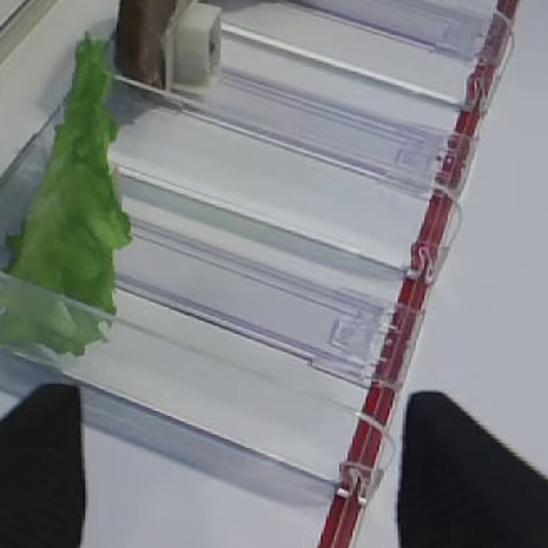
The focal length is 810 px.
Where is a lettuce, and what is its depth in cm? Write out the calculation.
Location: (76, 228)
Edges: (46, 347), (106, 66)
Span in pixels = sqrt((106 - 46)^2 + (347 - 66)^2) = 287 px
Real span: about 10.6 cm
Depth = focal length * real span / span in pixels = 810 * 10.6 / 287 = 29.9 cm
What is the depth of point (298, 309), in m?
0.342
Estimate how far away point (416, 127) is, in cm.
41.4
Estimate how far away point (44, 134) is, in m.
0.382
